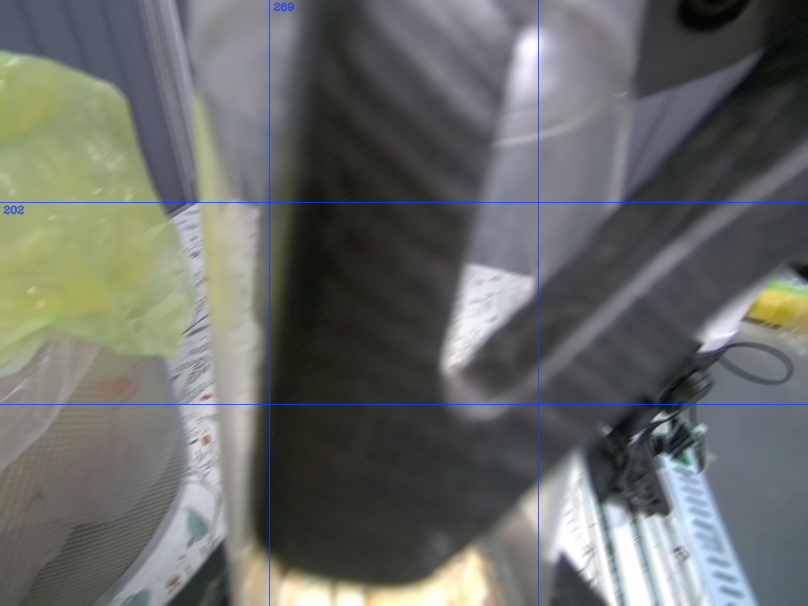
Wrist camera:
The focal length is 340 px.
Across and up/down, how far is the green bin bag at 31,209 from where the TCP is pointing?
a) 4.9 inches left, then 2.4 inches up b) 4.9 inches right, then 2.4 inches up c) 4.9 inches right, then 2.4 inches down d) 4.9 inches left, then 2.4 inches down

a

